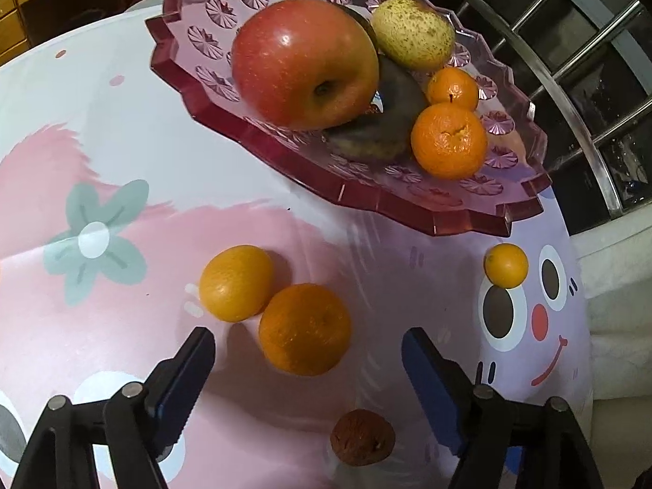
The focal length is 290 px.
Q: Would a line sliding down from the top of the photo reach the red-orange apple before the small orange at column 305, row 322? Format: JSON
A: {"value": "yes"}
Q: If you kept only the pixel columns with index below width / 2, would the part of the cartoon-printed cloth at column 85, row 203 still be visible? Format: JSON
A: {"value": "yes"}
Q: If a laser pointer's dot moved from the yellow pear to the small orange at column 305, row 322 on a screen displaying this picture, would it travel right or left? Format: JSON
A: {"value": "left"}
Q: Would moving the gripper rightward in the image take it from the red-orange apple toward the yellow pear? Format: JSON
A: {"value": "yes"}
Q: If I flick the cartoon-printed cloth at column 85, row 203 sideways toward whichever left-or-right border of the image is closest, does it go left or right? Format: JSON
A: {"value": "left"}
